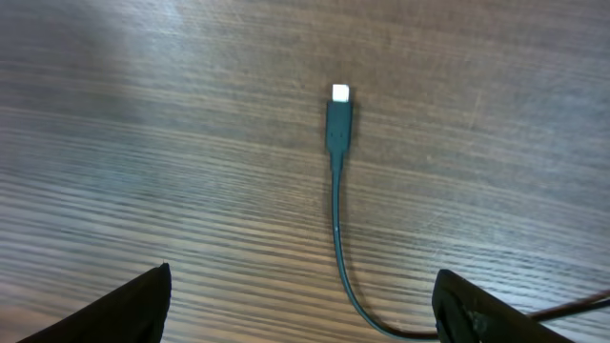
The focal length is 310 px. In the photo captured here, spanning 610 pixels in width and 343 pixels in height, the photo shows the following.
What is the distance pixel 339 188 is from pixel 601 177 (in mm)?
124

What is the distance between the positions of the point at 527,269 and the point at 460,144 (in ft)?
0.277

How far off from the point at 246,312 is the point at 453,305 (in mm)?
157

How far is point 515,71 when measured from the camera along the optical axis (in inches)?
5.25

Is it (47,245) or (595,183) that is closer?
(595,183)

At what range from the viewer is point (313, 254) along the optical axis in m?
0.181

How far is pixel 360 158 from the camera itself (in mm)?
156

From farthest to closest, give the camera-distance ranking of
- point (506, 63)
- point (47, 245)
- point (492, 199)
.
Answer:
point (47, 245) → point (492, 199) → point (506, 63)

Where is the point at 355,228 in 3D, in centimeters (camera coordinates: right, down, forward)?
(3.0, 3.2, 17.1)

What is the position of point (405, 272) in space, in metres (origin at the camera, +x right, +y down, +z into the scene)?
(0.060, 0.059, 0.178)

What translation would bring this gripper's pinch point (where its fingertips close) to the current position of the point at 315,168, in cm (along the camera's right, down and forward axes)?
(0.7, -3.6, 6.6)

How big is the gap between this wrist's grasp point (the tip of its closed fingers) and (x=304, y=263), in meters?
0.092

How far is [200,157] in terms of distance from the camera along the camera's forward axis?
6.58 inches

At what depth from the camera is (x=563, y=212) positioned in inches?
6.04

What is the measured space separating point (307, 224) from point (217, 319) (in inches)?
3.99

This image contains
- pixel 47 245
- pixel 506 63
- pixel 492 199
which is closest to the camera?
pixel 506 63

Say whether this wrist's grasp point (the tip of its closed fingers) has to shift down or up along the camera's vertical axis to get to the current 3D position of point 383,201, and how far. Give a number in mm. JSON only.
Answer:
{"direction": "up", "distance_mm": 18}

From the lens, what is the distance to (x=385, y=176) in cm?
15.8

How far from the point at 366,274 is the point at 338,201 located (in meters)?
0.051

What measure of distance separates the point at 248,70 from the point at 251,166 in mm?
49

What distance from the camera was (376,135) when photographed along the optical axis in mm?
151

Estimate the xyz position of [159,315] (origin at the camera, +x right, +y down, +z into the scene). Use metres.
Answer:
(-0.041, 0.042, 0.088)

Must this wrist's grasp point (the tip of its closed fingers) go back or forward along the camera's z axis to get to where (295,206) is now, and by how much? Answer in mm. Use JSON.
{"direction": "forward", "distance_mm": 76}

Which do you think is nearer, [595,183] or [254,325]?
[595,183]

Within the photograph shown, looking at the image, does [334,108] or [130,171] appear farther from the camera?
[130,171]

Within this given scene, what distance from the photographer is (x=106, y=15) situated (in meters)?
0.146

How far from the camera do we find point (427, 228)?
16.6cm
